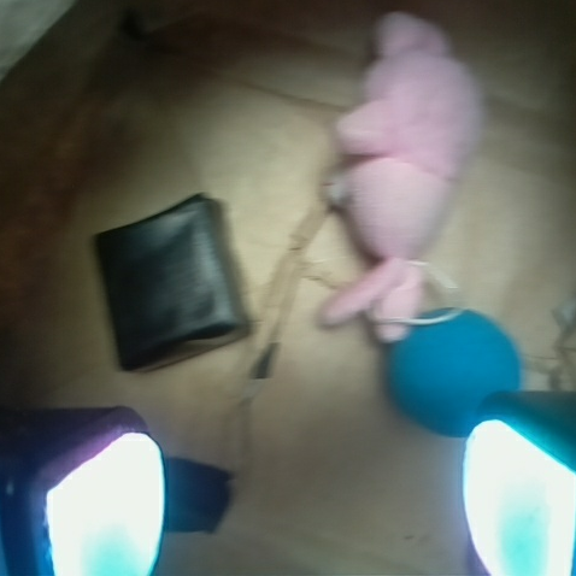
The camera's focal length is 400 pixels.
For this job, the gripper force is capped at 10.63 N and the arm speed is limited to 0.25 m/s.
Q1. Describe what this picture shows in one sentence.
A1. A slightly blurry view from a gripper with brightly lit fingers shows a pink plush toy, a round blue object, a black wallet-like item and a thin cord on a light brown surface.

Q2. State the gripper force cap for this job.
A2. The gripper force is capped at 10.63 N.

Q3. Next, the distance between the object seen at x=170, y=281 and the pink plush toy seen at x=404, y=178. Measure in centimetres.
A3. ~7.8 centimeters

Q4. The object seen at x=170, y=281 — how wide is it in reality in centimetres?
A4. ~4.4 centimeters

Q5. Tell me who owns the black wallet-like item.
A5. I can't tell who owns it from the photo.

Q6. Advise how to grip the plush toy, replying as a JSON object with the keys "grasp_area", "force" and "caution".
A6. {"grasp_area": "middle of the body", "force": "gentle but firm enough to compress the soft fabric", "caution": "avoid snagging the nearby cord"}

